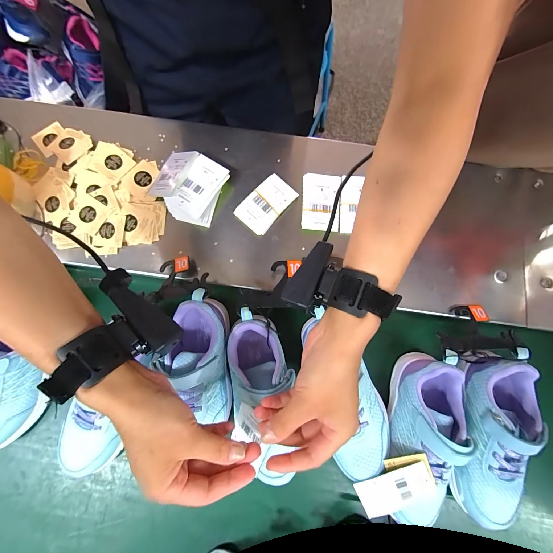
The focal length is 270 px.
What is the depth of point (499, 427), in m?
0.281
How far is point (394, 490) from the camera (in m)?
0.285
